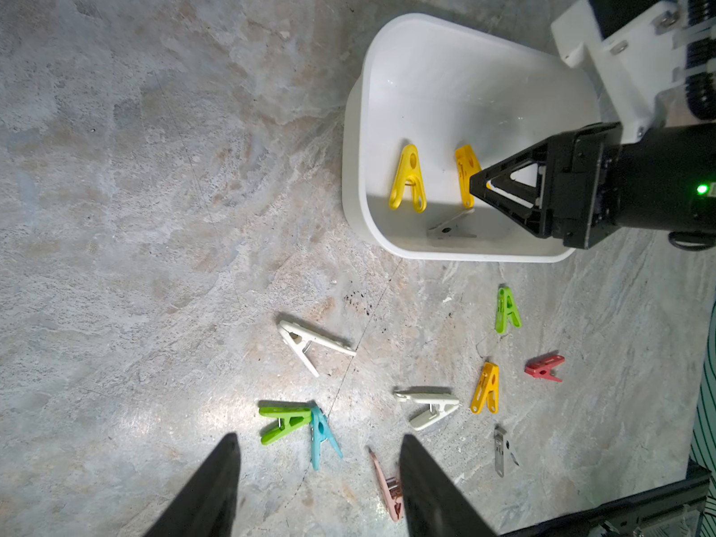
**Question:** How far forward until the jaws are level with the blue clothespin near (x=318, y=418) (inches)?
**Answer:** 5.2

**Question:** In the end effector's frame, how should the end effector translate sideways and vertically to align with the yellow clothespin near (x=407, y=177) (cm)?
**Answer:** right 8.3 and up 3.6

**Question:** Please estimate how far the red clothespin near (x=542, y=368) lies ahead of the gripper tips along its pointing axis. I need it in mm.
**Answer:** 213

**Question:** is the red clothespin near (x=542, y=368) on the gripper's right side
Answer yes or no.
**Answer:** Yes.

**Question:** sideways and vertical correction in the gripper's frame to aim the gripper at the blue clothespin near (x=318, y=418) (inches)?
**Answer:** left 0.1 and down 5.9

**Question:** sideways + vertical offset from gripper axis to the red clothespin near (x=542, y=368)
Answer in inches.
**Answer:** right 10.5 and down 6.7

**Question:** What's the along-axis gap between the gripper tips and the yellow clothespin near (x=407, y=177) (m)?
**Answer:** 0.231

